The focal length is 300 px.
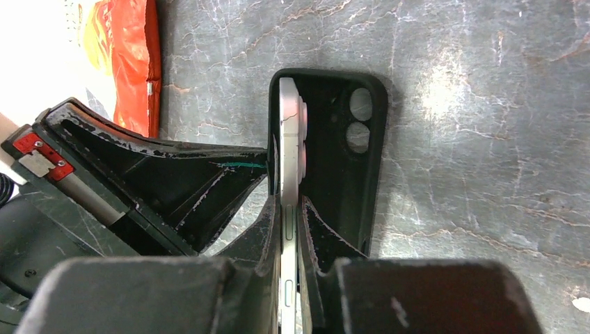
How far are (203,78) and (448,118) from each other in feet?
0.637

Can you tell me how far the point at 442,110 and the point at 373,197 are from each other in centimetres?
5.6

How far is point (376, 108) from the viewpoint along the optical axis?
5.72 inches

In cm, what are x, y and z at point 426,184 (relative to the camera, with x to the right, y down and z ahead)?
(6.4, 0.8, 14.3)

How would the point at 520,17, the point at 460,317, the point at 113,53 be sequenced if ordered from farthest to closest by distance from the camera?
the point at 113,53
the point at 520,17
the point at 460,317

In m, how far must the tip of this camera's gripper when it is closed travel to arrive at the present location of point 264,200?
0.089

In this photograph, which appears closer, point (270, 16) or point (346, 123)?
point (346, 123)

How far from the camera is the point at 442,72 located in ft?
0.413

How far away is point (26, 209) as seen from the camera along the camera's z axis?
0.429ft

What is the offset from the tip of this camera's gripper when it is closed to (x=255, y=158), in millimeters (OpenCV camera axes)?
(-23, -24, 45)

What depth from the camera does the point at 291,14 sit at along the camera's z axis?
172 millimetres

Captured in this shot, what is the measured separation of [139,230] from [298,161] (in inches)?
3.43

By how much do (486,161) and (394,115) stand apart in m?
0.045

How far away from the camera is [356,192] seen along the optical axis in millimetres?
170

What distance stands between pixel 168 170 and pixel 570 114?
17.2cm

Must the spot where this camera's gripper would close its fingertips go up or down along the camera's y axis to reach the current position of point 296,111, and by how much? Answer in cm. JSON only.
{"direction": "up", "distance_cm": 3.9}

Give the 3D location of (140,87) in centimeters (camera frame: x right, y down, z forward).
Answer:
(-14.9, -7.9, 29.1)

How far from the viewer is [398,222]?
15.9 cm

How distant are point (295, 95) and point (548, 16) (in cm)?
9.0

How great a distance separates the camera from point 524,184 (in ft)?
0.381

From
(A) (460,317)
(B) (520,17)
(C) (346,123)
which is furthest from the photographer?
(C) (346,123)

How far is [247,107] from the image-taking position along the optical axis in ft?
0.723

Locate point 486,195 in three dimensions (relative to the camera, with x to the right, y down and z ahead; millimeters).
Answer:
(82, 12, 126)

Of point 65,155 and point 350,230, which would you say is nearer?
point 65,155

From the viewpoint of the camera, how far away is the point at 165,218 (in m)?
0.162

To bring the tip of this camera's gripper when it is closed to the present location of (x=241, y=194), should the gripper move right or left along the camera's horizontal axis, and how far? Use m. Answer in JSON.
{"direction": "left", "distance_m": 0.031}
